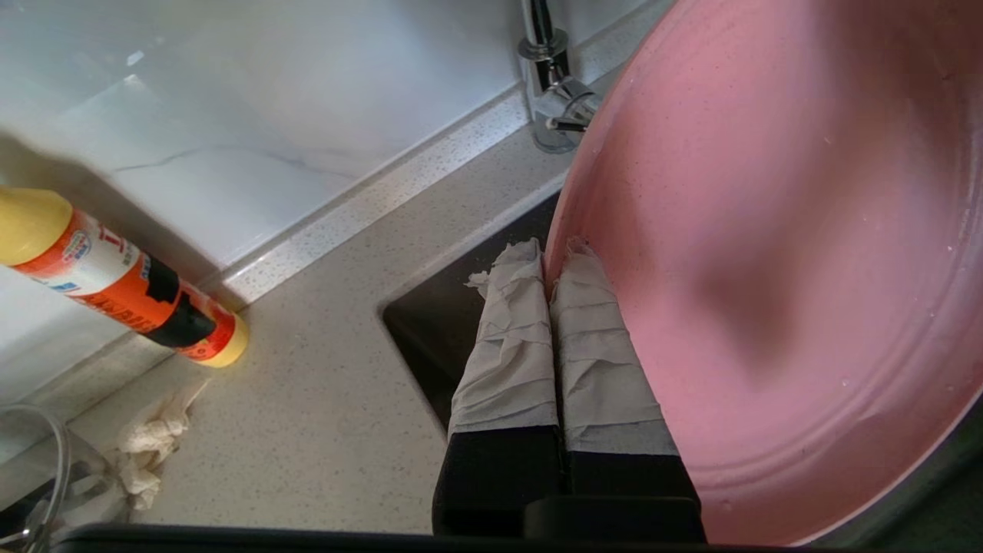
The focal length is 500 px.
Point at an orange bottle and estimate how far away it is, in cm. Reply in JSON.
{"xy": [59, 246], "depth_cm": 33.5}
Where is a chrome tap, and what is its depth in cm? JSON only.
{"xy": [564, 102], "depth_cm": 46.4}
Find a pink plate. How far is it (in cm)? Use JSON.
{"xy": [769, 200], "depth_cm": 16.4}
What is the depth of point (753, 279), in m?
0.173
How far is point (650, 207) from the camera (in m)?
0.150
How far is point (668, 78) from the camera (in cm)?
13.3
